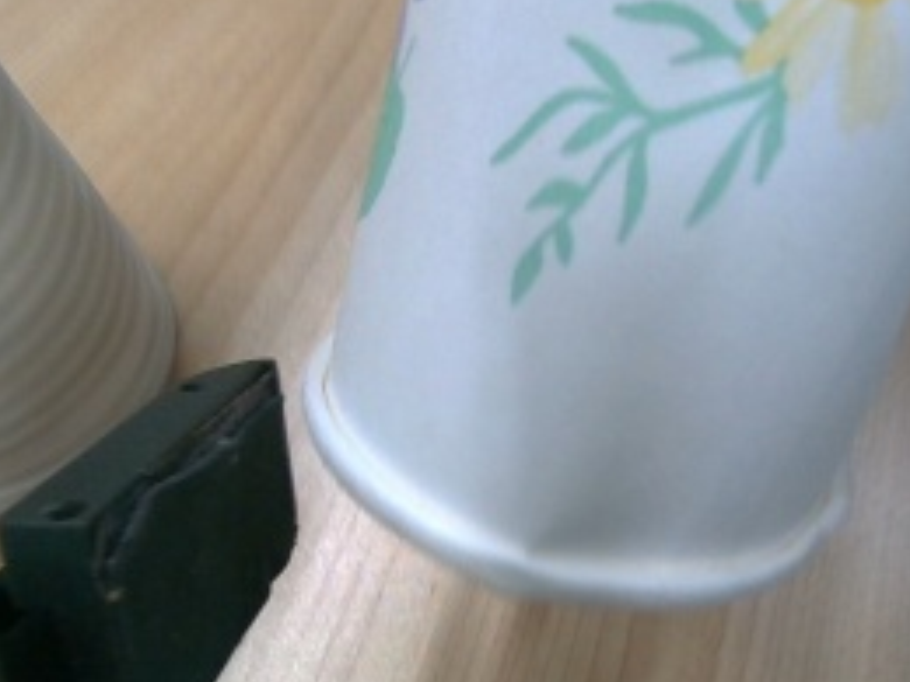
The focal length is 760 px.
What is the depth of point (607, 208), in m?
0.060
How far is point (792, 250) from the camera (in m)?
0.060
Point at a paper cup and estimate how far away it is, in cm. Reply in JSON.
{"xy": [673, 159], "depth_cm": 5.8}
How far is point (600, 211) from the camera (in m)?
0.060
